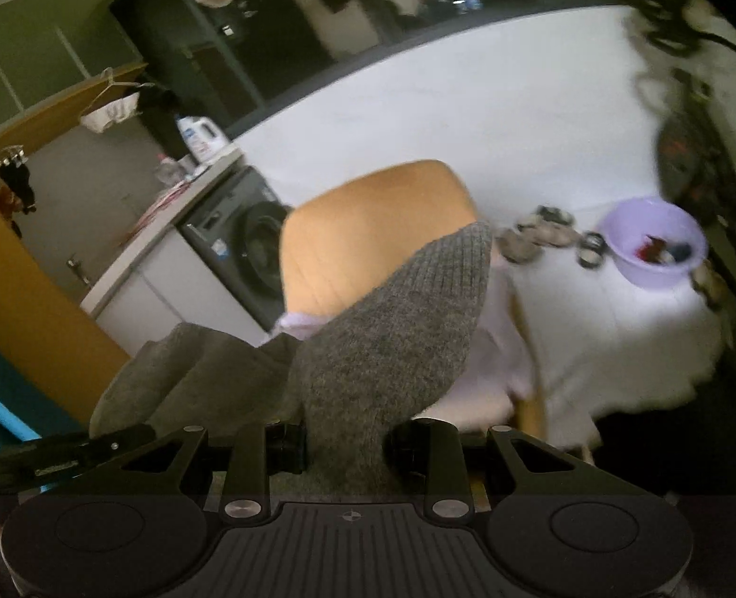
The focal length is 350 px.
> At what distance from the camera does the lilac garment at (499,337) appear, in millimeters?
About 419 millimeters from the camera.
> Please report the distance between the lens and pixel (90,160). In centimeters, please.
I'd say 129.4 centimeters.
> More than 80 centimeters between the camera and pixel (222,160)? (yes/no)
Yes.
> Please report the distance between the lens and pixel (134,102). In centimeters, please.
It's 124.0 centimeters away.
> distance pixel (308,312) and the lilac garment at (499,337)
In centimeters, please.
Roughly 44.8 centimeters.
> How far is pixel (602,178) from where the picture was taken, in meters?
Looks like 1.389 meters.
